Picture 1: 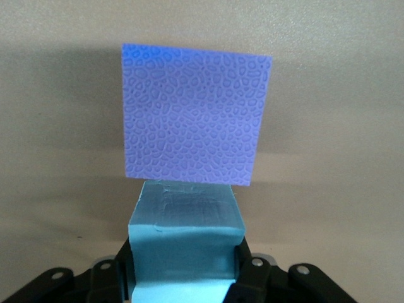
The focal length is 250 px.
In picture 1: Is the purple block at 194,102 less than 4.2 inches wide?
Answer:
yes
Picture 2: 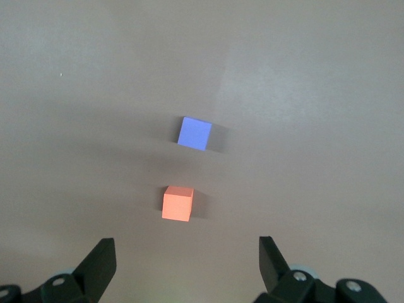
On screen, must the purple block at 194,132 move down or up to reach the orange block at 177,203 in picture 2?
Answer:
down
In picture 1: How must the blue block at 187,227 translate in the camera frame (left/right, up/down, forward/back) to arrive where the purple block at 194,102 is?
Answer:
0.2 inches to the right, 2.4 inches up, 0.9 inches back
